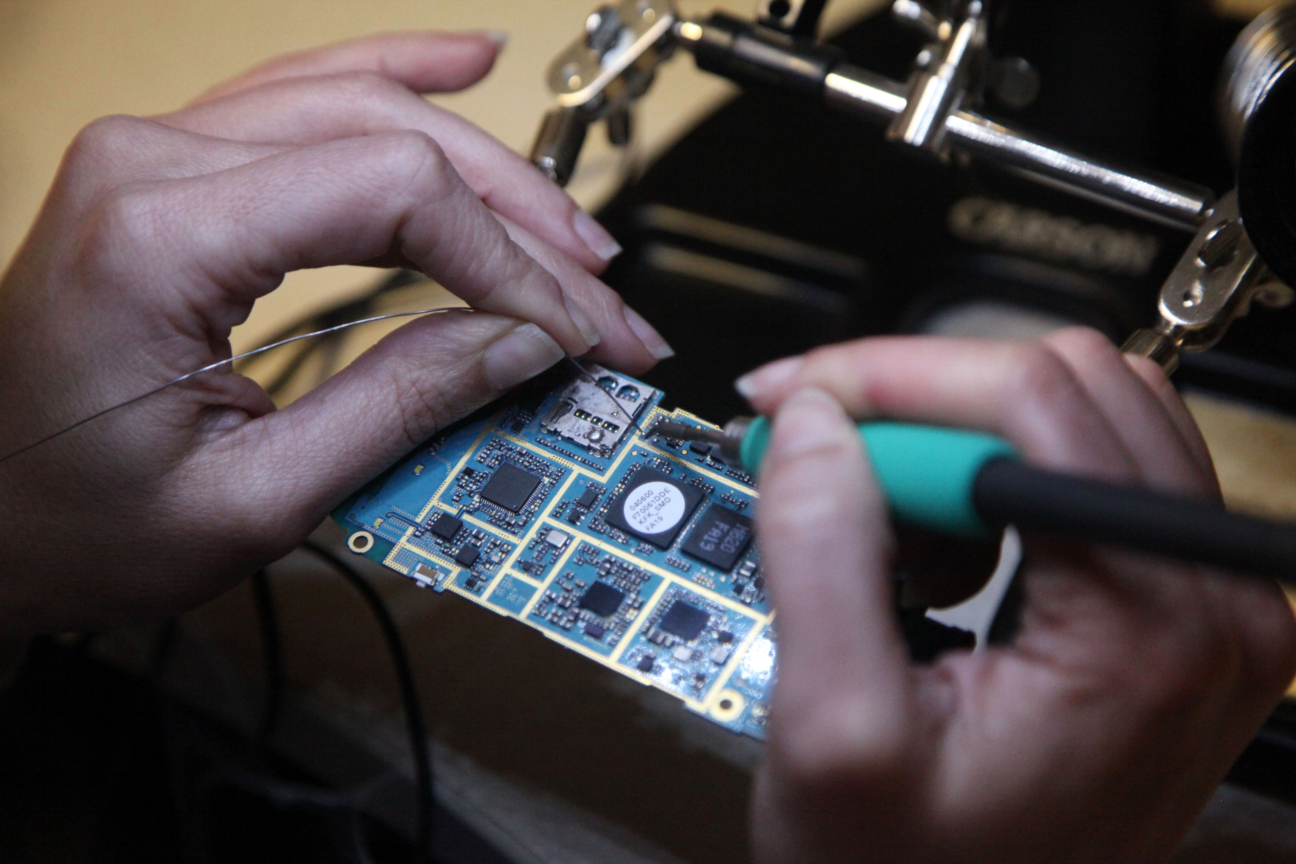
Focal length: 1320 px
1. What distance separates the point at column 476, row 526 from the camera? (in m)
0.214 m from the camera.
2. Camera-to-printed circuit board located at column 590, row 536 range? (in m)
Estimated at 0.212 m.
3. The point at column 805, row 734 or the point at column 225, row 541: which one is nearer the camera?
The point at column 805, row 734 sits closer.
4. Check if the chrome rod located at column 1030, row 153 is closer to camera than the point at column 1258, row 561.
no
5. I'd like the distance from the camera to the memory chip located at column 653, row 507. (in m)
Its depth is about 0.211 m.
